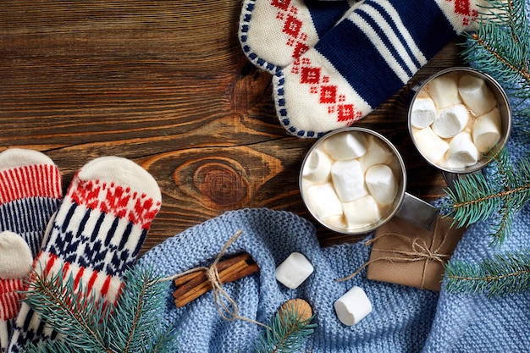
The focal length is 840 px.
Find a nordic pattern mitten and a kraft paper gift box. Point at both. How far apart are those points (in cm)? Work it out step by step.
Nordic pattern mitten: pixel (94, 234), depth ≈ 71.5 cm
Kraft paper gift box: pixel (412, 253), depth ≈ 68.8 cm
Difference across the image ≈ 26.6 cm
Depth difference = 71.5 − 68.8 = 2.7 cm
Straight-line distance = √(difference across the image² + depth difference²) = √(26.6² + 2.7²) = 26.7 cm
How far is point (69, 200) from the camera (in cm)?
70.8
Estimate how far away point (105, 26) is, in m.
0.691
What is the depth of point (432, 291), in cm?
70.5
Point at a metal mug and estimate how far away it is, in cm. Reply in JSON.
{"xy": [399, 203], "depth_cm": 67.0}
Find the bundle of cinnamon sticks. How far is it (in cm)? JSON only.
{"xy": [204, 284], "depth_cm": 69.4}
